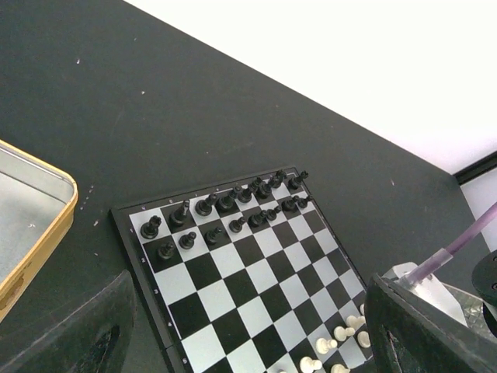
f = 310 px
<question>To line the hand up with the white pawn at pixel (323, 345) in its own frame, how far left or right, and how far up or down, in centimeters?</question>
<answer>right 7.7 cm; down 22.4 cm</answer>
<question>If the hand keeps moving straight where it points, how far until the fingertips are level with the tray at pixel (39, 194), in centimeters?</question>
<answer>17.8 cm</answer>
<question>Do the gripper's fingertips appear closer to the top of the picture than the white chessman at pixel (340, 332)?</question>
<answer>yes</answer>
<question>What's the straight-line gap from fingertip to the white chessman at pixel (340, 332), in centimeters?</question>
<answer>30.5 cm</answer>
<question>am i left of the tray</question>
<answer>no</answer>
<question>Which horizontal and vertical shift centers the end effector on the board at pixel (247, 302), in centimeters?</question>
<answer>left 0.6 cm; down 17.3 cm</answer>
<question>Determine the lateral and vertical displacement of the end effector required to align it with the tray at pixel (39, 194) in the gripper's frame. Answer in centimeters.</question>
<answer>left 20.1 cm; down 5.6 cm</answer>
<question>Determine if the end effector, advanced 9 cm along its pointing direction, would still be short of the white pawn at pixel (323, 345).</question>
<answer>yes</answer>
